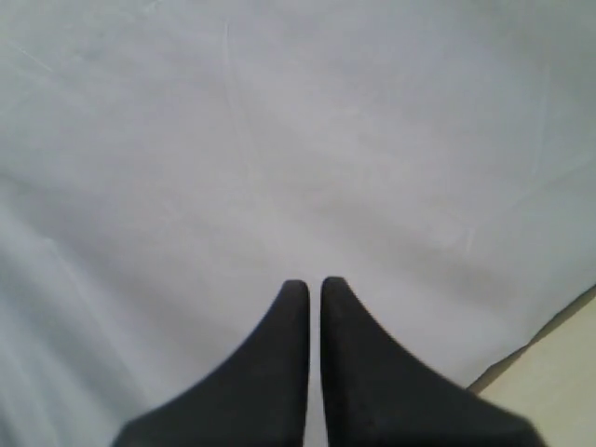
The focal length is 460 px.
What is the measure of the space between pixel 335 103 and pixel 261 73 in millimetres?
116

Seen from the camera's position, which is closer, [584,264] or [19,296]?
[584,264]

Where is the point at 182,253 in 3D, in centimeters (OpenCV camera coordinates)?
(-16.1, 6.9, 64.9)

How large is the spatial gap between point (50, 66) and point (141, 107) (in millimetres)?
151

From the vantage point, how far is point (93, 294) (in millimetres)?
655

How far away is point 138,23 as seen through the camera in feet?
2.21

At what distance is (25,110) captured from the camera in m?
0.68

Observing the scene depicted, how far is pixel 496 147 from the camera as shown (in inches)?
24.09

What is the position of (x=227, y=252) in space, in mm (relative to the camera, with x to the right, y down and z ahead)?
(-97, 67, 646)

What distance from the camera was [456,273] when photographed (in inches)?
24.71

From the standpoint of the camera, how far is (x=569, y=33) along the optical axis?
1.994 feet

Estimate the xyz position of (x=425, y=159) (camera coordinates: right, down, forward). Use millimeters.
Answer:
(175, -62, 626)

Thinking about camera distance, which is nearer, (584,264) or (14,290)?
(584,264)

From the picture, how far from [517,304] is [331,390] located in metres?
0.60

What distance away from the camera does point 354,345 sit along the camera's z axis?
0.268 ft

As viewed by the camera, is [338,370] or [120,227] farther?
[120,227]

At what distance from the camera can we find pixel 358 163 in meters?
0.64

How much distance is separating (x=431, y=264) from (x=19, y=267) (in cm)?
58.2

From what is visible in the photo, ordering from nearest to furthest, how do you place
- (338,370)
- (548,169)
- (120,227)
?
(338,370) < (548,169) < (120,227)

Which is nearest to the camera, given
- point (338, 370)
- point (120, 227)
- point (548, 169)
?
point (338, 370)

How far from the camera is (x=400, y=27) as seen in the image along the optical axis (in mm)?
638

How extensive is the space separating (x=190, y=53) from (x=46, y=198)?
29.6 centimetres

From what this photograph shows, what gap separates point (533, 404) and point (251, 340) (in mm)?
571
